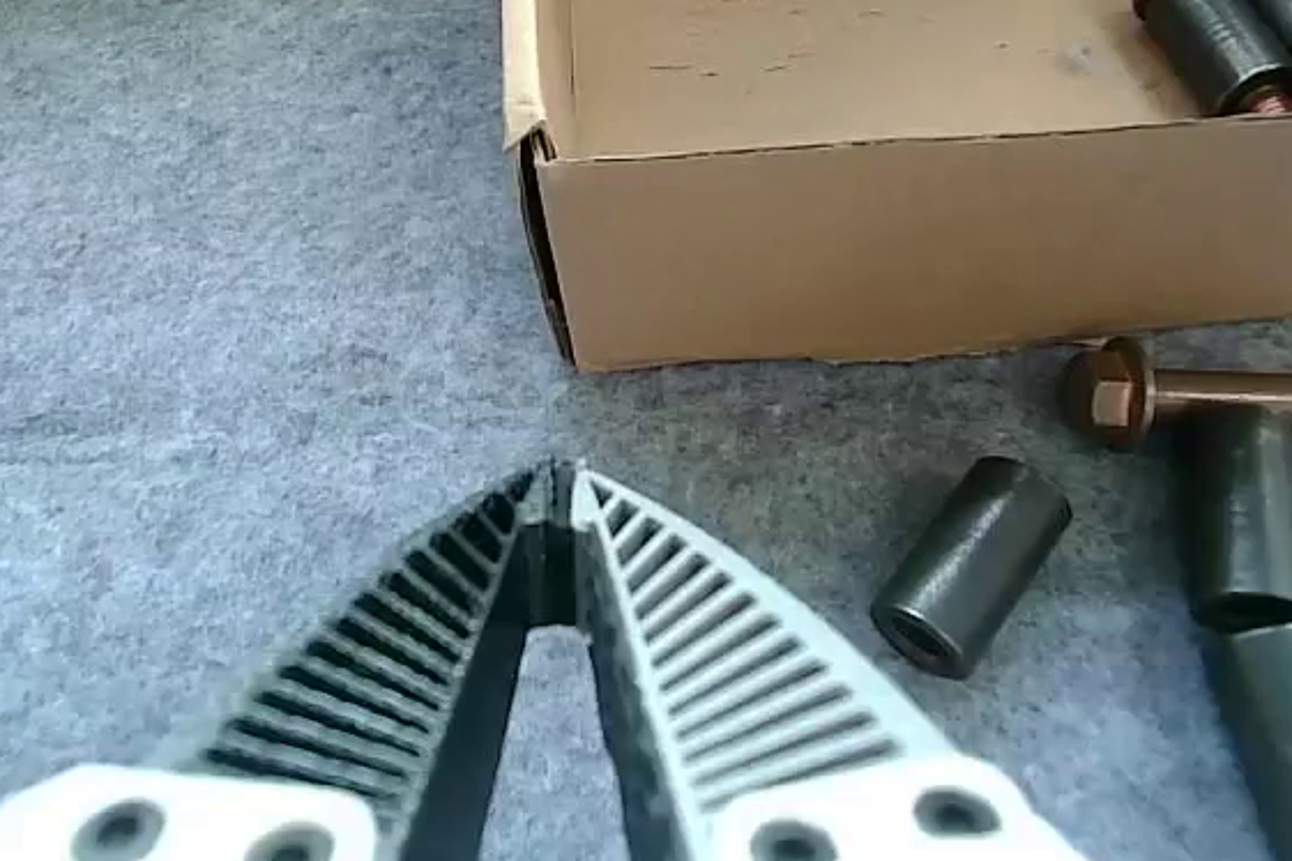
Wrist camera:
The vector from the loose sleeve located at (975,567) to the bolt located at (1212,390) has a length of 59 mm.
The distance from the camera to the box comes out to 173 mm.
The maximum extent of the loose sleeve is roughly 38 mm.
